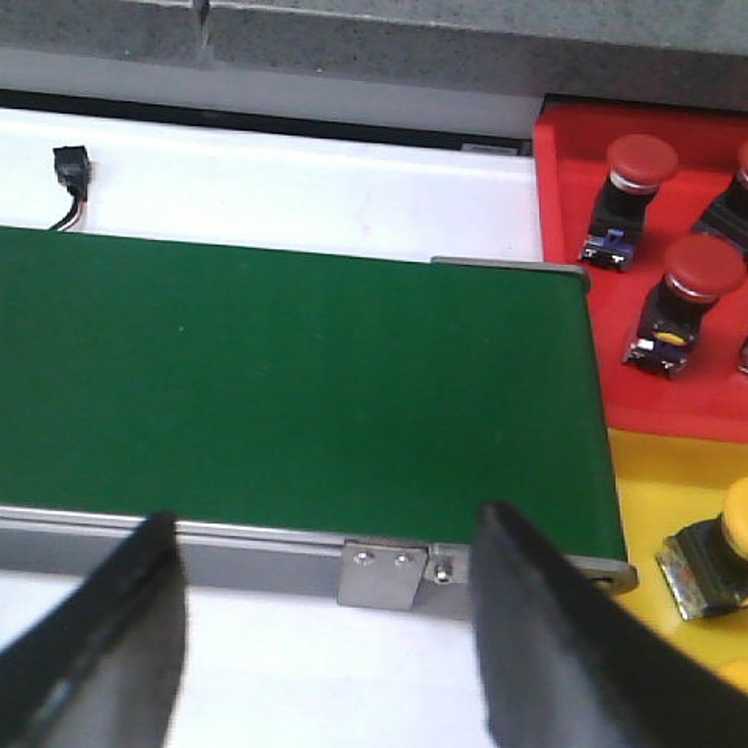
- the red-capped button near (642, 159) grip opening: 4 cm.
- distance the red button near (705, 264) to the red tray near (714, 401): 8 cm.
